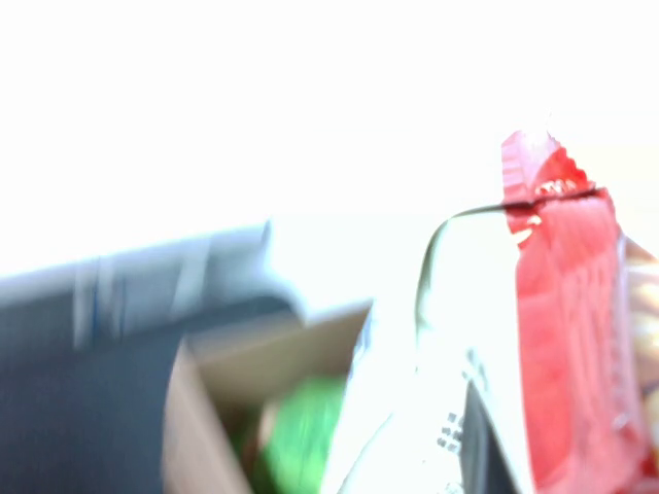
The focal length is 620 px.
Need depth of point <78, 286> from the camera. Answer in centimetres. 60.1 cm
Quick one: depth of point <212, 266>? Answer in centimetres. 67.2 cm
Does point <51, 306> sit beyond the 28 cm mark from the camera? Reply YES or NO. YES
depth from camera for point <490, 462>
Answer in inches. 3.4 in
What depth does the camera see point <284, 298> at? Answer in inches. 26.4 in
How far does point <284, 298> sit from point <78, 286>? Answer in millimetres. 207 mm
